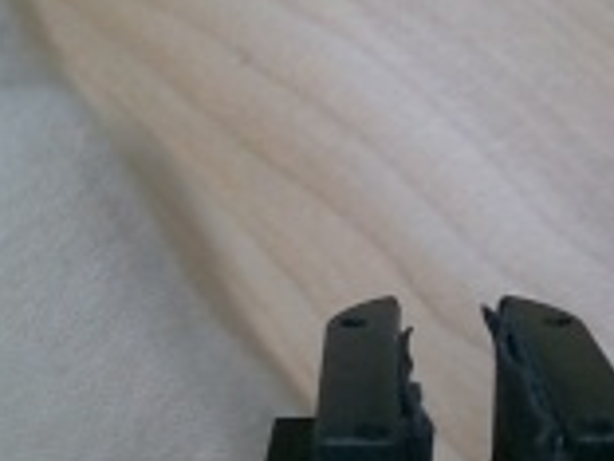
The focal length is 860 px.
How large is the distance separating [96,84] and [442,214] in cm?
7.8

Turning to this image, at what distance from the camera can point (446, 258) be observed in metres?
0.155

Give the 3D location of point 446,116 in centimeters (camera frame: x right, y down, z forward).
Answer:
(2.8, -2.2, 16.8)

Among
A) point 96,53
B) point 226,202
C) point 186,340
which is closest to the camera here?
point 186,340

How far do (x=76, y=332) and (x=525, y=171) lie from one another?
0.279ft

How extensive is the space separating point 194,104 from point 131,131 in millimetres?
14

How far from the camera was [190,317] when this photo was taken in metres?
0.141

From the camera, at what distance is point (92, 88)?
18.4 cm

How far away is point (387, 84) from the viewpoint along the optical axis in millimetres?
173

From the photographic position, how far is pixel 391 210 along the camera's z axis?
161 mm

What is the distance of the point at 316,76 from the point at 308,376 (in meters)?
0.063

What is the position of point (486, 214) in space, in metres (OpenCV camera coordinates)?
(0.033, -0.003, 0.157)

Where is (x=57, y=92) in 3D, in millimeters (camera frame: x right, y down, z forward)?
(-43, -24, 155)

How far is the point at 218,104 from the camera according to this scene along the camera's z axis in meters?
0.177

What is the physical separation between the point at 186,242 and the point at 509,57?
0.073 m

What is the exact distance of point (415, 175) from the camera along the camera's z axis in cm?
16.3

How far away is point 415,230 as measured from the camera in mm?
158

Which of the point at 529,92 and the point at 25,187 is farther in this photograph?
the point at 529,92

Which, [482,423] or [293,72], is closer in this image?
[482,423]

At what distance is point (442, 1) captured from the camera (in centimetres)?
18.1

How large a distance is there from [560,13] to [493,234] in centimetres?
5.2

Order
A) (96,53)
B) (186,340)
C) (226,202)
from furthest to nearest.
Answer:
(96,53), (226,202), (186,340)

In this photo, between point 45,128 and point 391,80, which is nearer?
point 45,128
